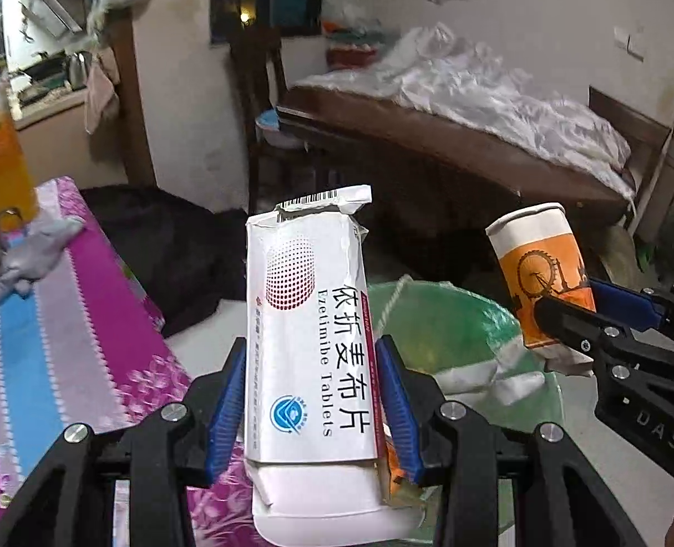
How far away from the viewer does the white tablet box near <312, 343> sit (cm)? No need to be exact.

About 11 cm.

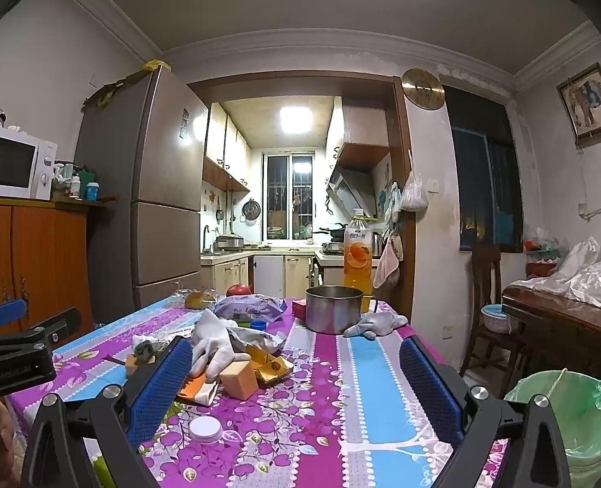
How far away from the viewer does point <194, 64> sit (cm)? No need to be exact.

About 156 cm.

